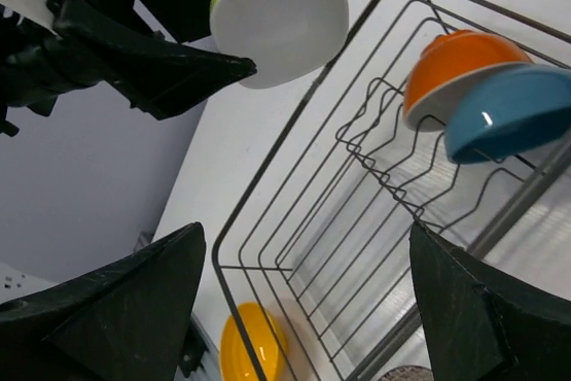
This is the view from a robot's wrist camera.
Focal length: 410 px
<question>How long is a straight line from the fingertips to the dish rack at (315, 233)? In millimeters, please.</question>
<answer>That's about 408 millimeters.</answer>
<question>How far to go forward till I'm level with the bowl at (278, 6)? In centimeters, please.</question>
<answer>18.2 centimeters ahead.</answer>
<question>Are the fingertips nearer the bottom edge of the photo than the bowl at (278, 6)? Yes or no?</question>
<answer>Yes.</answer>
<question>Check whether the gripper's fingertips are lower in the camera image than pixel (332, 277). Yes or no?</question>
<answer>No.</answer>
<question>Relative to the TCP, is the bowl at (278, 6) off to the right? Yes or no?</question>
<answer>no</answer>
